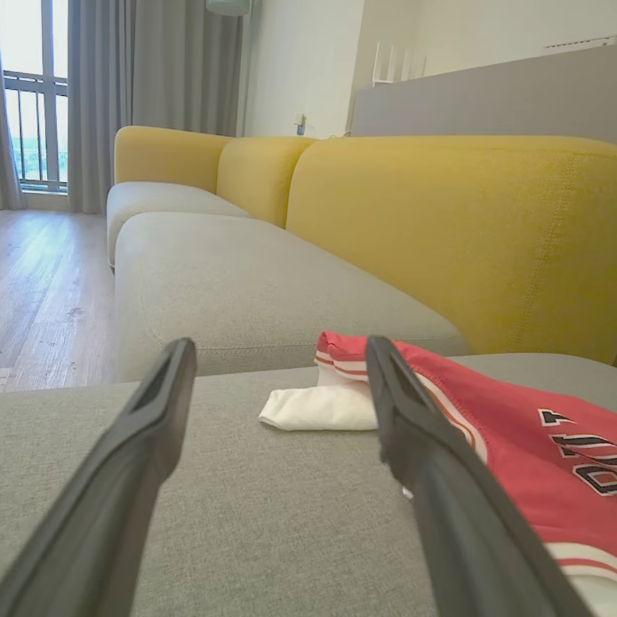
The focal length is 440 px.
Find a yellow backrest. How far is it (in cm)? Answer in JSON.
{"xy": [504, 224], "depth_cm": 73.9}
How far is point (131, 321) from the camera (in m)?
0.70
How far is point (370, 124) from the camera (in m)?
1.71
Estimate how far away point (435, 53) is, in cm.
172.5
